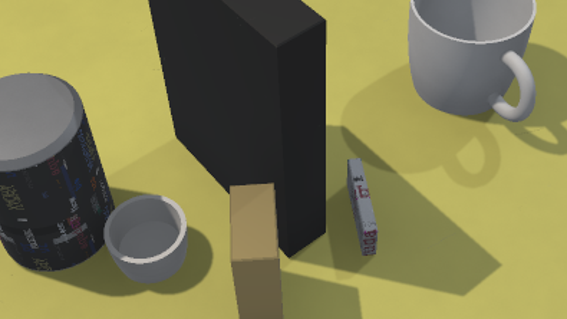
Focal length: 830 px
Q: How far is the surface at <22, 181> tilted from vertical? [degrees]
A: 0
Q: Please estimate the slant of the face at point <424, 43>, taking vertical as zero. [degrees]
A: 1
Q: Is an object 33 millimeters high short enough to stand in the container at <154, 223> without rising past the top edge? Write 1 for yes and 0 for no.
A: 0
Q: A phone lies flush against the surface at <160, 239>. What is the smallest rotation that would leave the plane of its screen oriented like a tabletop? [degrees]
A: 0
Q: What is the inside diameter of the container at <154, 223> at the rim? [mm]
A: 44
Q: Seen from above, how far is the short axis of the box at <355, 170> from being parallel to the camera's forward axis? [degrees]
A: 83
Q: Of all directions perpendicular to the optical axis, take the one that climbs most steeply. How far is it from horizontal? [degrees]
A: 39
